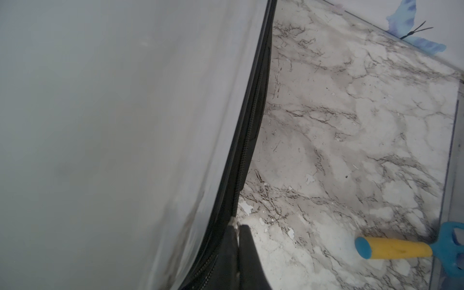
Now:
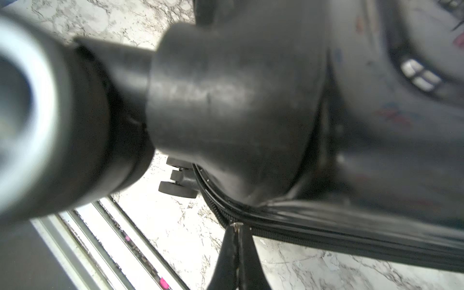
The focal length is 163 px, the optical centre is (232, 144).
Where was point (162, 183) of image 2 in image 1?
out of view
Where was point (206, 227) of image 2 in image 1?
out of view
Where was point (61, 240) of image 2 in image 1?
out of view
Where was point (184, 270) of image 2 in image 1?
out of view
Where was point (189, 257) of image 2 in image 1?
out of view
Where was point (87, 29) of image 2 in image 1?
out of view
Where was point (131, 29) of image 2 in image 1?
out of view
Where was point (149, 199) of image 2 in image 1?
out of view
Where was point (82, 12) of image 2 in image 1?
out of view
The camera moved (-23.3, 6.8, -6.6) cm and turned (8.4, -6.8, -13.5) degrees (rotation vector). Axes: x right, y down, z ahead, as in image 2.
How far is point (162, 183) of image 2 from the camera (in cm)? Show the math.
In image 1: out of view, so can't triangulate
Depth by eye ≈ 21.3 cm
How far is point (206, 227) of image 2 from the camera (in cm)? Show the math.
In image 1: out of view, so can't triangulate
Depth by eye ≈ 24.6 cm
